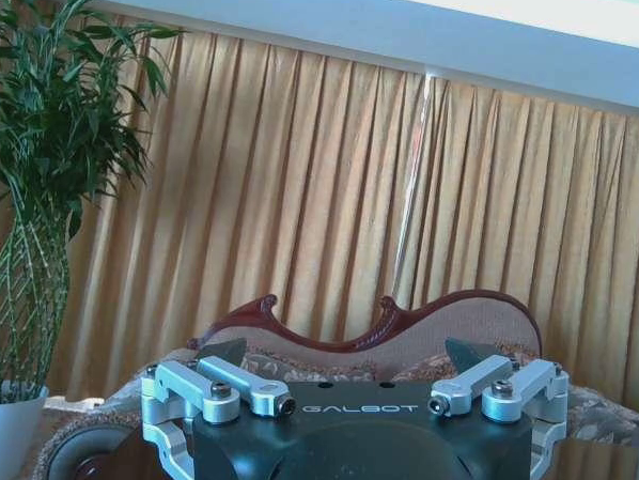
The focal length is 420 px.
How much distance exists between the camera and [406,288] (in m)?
2.57

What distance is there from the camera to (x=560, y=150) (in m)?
2.73

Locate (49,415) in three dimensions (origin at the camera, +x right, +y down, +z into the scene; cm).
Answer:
(-147.9, 96.1, 228.8)

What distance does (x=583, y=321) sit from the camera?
2.67m

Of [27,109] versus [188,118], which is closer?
[27,109]

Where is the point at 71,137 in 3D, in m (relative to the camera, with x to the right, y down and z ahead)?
(-1.029, -0.425, 1.752)

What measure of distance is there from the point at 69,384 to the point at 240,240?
1.27m

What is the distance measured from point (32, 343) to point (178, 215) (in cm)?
100.0

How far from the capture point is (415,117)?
8.656 feet

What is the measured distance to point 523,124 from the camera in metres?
2.72

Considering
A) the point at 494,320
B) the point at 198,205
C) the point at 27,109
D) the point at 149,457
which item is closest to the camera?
the point at 149,457

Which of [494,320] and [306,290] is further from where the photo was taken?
[306,290]

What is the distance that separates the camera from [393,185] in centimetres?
259.9

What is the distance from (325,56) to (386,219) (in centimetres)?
108.1

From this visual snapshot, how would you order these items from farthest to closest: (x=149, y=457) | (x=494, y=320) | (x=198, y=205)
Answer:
(x=198, y=205) > (x=494, y=320) > (x=149, y=457)

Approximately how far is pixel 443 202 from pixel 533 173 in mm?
635

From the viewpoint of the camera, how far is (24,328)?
1733mm

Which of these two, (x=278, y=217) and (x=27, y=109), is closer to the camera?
(x=27, y=109)

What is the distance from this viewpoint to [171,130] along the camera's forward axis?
99.41 inches

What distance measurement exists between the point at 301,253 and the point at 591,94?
191.7 cm

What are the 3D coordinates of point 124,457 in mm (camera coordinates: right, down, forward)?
(-244, 271, 520)

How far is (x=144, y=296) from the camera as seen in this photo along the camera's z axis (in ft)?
8.09

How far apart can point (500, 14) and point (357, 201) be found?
1.20 meters
